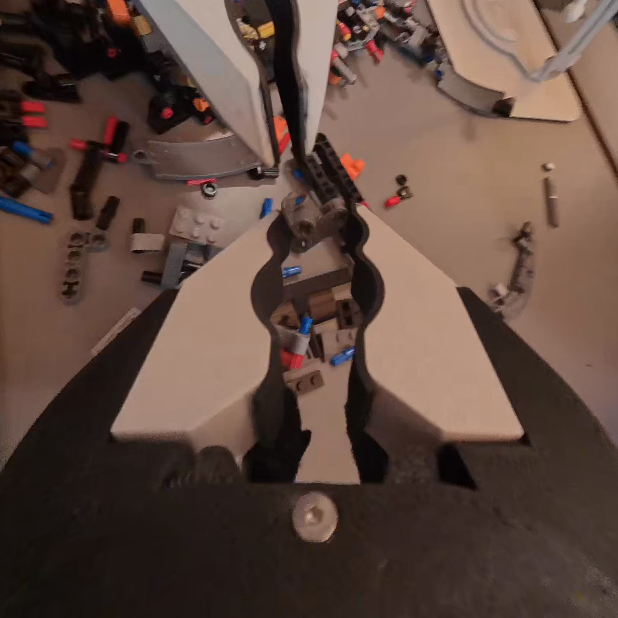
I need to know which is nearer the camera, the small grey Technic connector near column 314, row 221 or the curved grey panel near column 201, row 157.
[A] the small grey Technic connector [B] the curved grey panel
[A] the small grey Technic connector
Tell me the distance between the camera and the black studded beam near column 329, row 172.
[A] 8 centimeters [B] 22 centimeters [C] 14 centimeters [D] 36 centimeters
[B] 22 centimeters
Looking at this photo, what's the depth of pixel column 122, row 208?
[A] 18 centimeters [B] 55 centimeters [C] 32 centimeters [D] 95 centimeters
[A] 18 centimeters
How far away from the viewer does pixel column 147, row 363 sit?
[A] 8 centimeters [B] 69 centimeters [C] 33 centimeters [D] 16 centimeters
[A] 8 centimeters
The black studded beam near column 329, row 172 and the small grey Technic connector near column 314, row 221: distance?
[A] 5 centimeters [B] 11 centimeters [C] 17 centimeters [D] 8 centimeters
[B] 11 centimeters
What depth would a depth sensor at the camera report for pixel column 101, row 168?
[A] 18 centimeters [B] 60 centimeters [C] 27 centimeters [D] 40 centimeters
[A] 18 centimeters
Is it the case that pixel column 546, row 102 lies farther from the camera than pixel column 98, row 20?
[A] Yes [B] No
[A] Yes
